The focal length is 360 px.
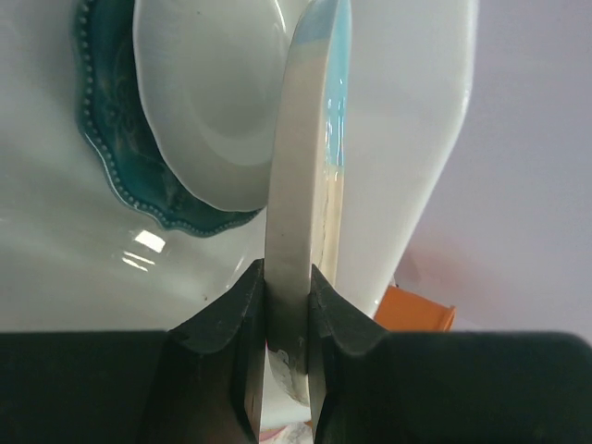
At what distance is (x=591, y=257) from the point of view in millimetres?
442

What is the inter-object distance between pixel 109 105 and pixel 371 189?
0.226 m

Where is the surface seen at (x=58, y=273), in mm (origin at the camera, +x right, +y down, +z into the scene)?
(-129, 27, 201)

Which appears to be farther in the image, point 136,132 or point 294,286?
point 136,132

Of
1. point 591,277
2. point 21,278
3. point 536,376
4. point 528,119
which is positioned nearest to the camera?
point 536,376

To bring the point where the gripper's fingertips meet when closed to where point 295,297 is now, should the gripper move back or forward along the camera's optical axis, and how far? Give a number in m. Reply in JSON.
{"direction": "back", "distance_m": 0.040}

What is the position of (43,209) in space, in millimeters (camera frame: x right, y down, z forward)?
(-125, -8, 183)

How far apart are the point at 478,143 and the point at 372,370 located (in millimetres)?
413

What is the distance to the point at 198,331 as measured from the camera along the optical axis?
7.6 centimetres

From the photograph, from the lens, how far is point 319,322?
85mm

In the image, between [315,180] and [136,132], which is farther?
[136,132]

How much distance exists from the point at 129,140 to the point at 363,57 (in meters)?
0.219

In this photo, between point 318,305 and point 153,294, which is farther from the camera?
point 153,294

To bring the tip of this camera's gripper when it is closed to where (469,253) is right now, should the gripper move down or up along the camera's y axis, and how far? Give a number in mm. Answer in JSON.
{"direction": "down", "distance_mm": 32}

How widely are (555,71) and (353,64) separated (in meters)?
0.157

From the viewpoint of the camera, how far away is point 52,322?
20.9 cm

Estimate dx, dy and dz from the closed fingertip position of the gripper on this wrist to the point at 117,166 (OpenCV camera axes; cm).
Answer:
(-8.5, -4.8, 3.3)

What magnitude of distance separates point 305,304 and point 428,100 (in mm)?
275

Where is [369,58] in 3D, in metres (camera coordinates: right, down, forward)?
(0.070, -0.144, 0.311)

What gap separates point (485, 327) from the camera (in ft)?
3.087

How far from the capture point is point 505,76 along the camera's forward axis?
302mm

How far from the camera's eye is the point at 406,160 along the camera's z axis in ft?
1.070

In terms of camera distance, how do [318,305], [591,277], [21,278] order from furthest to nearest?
[591,277] > [21,278] > [318,305]

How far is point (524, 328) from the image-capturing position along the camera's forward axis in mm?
778

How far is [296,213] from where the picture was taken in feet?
0.345

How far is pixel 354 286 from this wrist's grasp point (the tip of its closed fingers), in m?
0.166

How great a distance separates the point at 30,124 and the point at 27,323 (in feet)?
0.355
